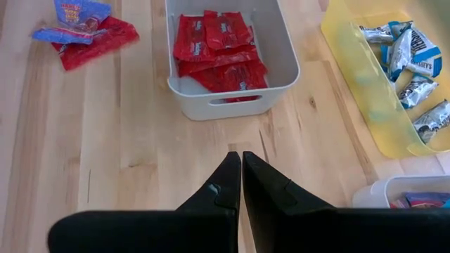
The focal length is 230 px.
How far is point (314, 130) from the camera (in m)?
0.303
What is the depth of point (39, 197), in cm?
25.1
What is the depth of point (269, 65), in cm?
31.3
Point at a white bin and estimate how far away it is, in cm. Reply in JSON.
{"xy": [204, 106], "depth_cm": 24.9}
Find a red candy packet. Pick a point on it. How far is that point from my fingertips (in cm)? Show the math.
Where the fingertips would meet: pixel (245, 163), depth ≈ 10.9 cm
Red candy packet: pixel (228, 34), depth ≈ 30.5 cm
Forward = object depth - fingertip depth = 30.5 - 10.9 = 19.6 cm
Right of the fingertips ≈ -0.3 cm
Down from the fingertips ≈ -13.9 cm
Straight-line distance = √(forward² + right² + down²) = √(19.6² + (-0.3)² + (-13.9)²) = 24.0 cm
